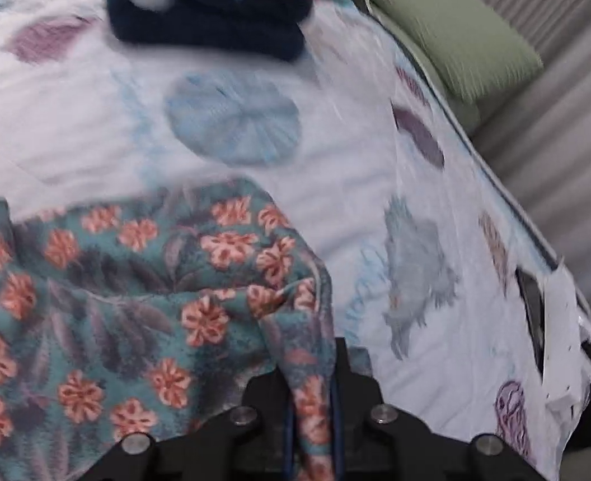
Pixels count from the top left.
Prompt: Tell me whether the spot at pixel <74, 439> is closer to the camera than the spot at pixel <133, 260>.
Response: yes

Prompt: Tell me whether the teal floral garment seen at <74, 313> is closer to the camera than the spot at pixel <397, 387>.
Response: yes

Prompt: Tell me whether the spot at pixel <216, 395> is closer to the camera than the spot at pixel <324, 140>.
Response: yes

